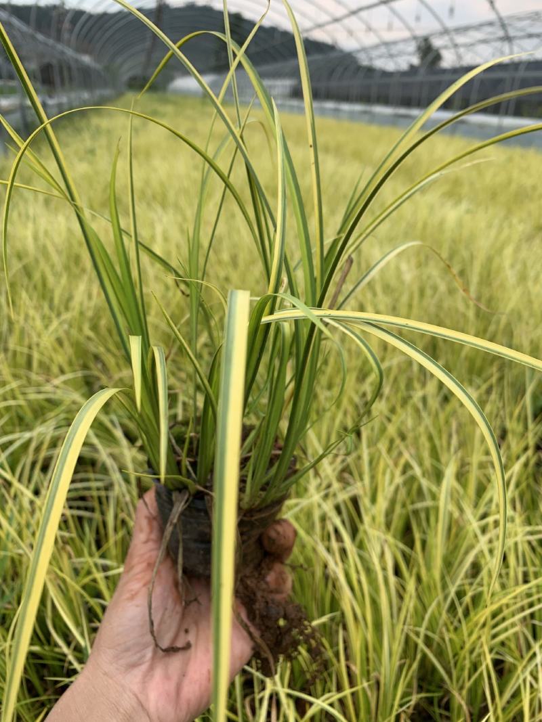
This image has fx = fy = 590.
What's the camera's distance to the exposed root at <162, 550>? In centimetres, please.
About 35.3cm.
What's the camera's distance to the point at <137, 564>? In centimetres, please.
About 41.7cm.
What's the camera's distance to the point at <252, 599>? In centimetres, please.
About 42.1cm.
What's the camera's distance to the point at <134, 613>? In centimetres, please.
About 38.8cm.
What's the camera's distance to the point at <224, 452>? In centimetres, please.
About 19.4cm.
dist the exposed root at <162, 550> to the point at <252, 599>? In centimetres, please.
About 10.2cm.
